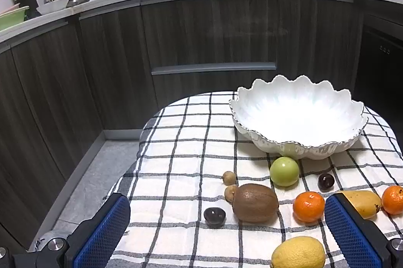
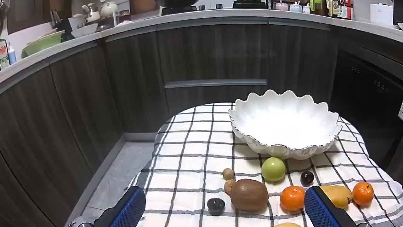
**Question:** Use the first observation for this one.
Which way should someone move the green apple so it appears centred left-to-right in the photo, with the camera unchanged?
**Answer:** Left

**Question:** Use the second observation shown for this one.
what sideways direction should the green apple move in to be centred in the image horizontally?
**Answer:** Left

